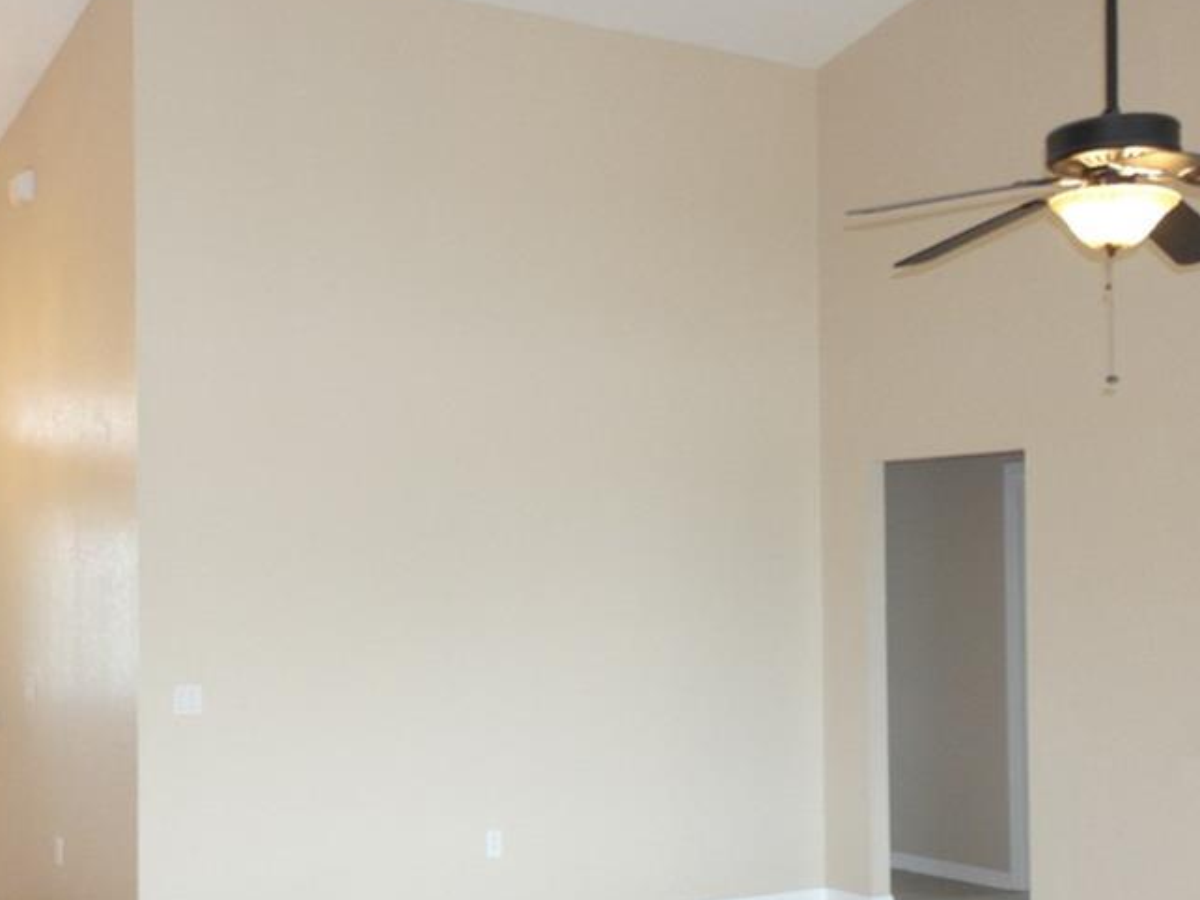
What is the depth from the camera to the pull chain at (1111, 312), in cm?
358.0
